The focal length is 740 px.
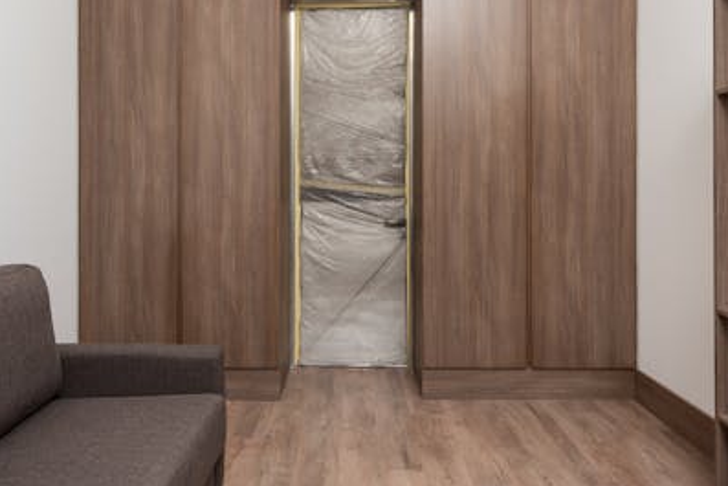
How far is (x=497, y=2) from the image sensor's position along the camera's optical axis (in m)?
3.88

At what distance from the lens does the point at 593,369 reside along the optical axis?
13.1ft

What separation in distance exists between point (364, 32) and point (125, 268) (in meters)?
1.99

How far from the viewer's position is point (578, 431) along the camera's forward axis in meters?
3.51

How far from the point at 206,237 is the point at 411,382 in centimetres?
144

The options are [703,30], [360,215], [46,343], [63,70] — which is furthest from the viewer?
[360,215]

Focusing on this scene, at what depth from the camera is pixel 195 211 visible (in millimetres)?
3951

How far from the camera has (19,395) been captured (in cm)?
225

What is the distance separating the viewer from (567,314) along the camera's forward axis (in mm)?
3981

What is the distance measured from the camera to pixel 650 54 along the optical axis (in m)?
3.69

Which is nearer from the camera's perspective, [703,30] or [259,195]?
[703,30]

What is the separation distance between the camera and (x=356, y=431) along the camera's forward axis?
3.52 m

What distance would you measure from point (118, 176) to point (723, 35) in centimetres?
295

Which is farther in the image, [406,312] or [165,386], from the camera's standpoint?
[406,312]

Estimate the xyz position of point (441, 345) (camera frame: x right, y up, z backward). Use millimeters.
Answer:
(411, -538, -3991)

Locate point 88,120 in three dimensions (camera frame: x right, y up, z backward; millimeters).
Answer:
(-1452, 654, -3910)

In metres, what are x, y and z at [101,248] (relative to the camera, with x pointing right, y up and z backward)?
(-1.38, -0.02, -3.96)

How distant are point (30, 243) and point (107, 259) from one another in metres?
0.63

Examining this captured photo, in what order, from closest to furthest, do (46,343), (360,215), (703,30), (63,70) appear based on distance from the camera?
(46,343) < (703,30) < (63,70) < (360,215)

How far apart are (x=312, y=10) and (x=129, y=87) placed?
4.13 feet

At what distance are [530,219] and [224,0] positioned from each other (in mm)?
1999

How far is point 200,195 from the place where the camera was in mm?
3946

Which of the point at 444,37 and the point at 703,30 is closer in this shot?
the point at 703,30
